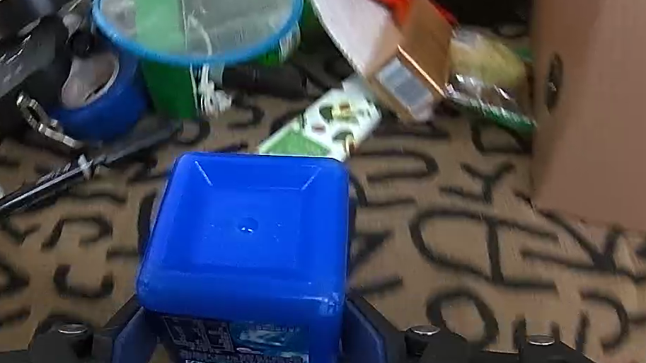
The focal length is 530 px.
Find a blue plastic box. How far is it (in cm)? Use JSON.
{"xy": [242, 275], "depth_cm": 11.8}
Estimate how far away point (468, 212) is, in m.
0.218
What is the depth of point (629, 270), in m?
0.187
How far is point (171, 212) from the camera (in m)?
0.134
